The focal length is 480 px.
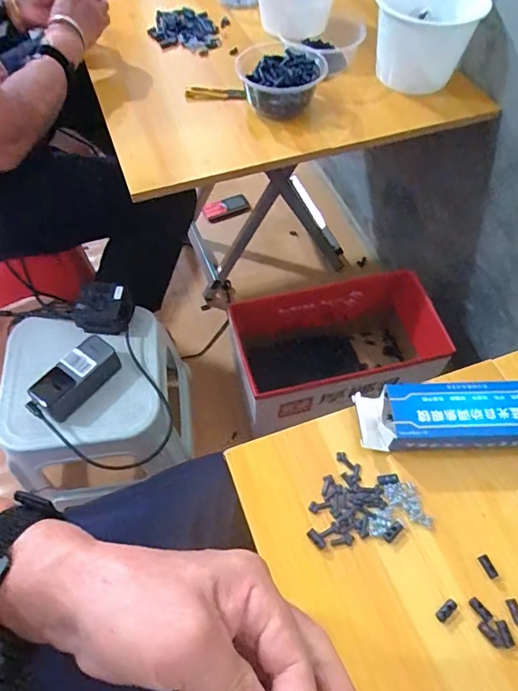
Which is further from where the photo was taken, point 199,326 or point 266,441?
point 199,326

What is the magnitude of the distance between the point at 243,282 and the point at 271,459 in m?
0.829

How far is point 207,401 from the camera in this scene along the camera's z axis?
1156 mm

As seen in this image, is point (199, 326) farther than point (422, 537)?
Yes

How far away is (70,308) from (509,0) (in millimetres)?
836

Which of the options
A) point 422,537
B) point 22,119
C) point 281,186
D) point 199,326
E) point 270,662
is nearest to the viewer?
point 270,662

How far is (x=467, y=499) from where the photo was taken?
0.427 m

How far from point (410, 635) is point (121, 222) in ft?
2.573

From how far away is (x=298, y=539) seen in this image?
409 mm

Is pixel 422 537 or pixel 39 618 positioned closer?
pixel 39 618

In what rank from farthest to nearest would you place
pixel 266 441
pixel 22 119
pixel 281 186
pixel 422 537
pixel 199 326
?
1. pixel 199 326
2. pixel 281 186
3. pixel 22 119
4. pixel 266 441
5. pixel 422 537

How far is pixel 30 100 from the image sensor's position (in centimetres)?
70.8

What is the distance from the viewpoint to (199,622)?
0.197 meters

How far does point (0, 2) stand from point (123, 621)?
107.2 centimetres

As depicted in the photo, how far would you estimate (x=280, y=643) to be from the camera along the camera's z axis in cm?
21.1

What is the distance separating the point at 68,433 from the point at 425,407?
0.525m

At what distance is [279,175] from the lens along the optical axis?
971 millimetres

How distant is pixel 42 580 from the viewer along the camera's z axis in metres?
0.222

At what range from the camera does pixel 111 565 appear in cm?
22.2

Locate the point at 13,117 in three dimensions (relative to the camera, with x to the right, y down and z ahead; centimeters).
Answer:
(-36.2, -33.7, 70.6)

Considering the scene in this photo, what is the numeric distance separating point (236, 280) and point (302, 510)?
0.869m

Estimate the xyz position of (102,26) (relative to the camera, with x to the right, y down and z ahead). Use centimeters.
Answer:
(-27.9, -56.7, 85.0)

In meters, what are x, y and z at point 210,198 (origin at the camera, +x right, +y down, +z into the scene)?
(-0.134, -0.402, 1.308)
